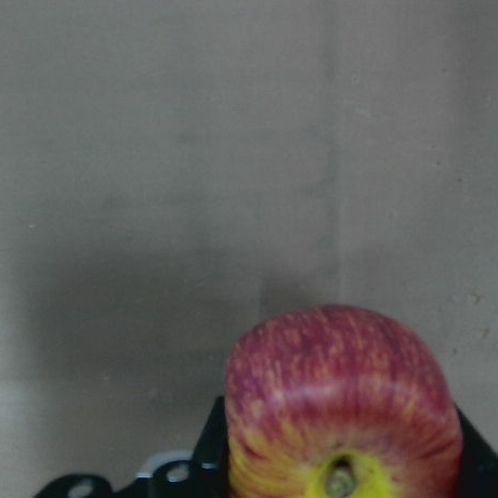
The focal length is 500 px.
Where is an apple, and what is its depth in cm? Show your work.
Location: (342, 422)
Edge pixels: (225, 412), (456, 412)
Apparent span = 456 - 225 = 231 px
Actual span ≈ 5.5 cm
Depth = focal length * actual span / apparent span = 500 * 5.5 / 231 = 11.9 cm
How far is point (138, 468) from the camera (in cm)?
17.8
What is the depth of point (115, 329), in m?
0.168
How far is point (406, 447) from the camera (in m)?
0.113
